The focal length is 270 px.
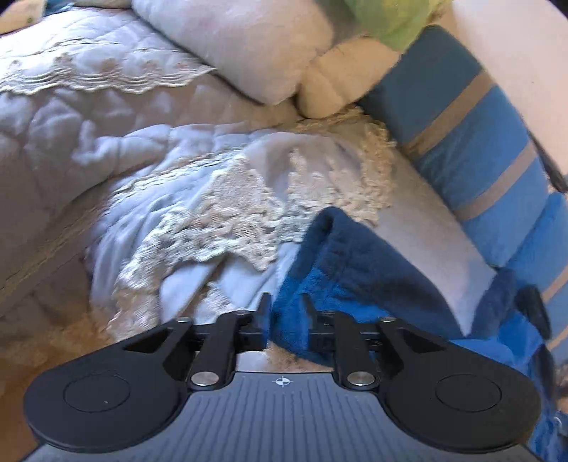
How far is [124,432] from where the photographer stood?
3.6 cm

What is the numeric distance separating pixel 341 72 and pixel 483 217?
0.469 m

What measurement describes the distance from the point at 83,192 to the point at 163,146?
8.4 cm

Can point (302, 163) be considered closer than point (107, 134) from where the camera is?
No

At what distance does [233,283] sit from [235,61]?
9.80 inches

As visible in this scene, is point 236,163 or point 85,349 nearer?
point 236,163

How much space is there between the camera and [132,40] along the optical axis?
21.9 cm

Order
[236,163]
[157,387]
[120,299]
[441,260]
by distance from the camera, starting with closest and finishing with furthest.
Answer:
[157,387], [120,299], [236,163], [441,260]

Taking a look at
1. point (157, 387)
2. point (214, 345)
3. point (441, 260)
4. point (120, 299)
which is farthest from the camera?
point (441, 260)

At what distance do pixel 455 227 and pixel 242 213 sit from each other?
0.543 metres

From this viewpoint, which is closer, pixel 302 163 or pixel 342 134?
pixel 302 163

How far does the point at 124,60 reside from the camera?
18.1cm

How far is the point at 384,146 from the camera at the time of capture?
46.9 cm

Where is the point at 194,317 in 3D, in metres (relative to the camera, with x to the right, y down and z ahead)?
(-0.062, 0.056, 0.171)

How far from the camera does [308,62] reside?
25.7 cm

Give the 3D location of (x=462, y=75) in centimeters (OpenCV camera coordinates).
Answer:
(40.4, -36.5, 39.6)

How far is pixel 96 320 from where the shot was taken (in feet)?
0.679

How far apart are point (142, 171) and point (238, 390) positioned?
0.669ft

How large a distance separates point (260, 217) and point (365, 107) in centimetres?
46.8

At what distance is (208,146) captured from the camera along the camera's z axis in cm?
23.6

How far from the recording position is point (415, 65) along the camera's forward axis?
418 mm

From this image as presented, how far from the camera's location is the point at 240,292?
0.587 ft

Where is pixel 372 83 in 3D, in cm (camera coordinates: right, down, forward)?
(17.1, -29.4, 41.5)
